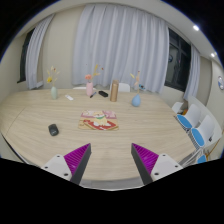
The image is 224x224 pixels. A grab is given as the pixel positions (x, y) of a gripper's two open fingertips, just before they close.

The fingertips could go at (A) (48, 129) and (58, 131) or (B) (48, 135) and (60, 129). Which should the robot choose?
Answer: B

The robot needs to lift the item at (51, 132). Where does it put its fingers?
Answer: [[48, 132], [59, 127]]

